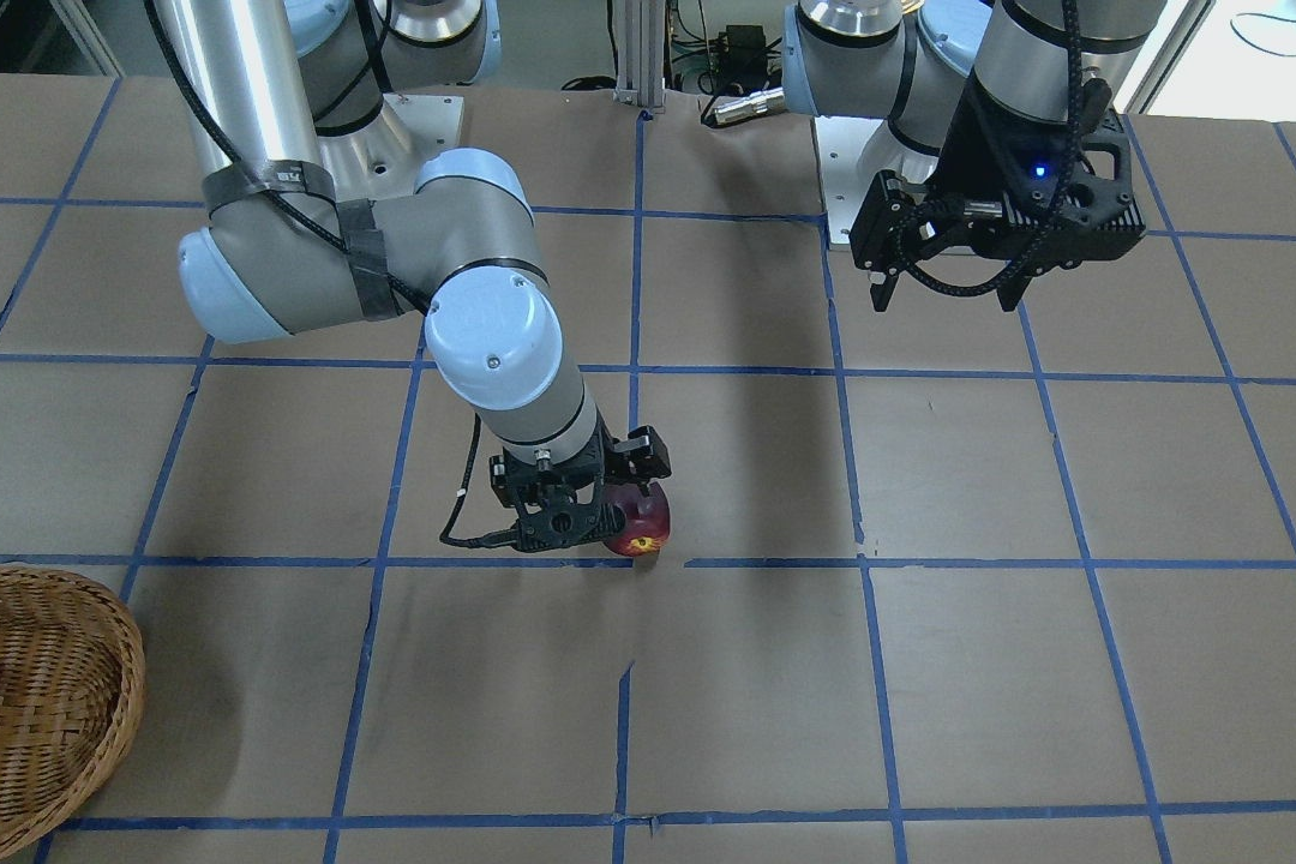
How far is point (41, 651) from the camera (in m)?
0.766
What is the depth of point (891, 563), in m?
0.869
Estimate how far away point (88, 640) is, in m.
0.771
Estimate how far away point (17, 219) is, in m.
1.039
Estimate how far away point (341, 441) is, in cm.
90.5
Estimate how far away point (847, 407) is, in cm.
95.9
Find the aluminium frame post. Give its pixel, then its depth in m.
(639, 24), 1.090 m
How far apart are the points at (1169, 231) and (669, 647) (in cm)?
87.1
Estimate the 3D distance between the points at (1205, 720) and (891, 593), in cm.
31.5
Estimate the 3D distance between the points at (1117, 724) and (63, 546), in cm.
104.5
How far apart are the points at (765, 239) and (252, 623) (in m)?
0.730
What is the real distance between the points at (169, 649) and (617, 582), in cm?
42.4
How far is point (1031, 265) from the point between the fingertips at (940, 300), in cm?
6.5
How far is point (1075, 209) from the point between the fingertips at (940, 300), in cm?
18.1
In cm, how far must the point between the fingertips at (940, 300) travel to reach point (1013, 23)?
21.3
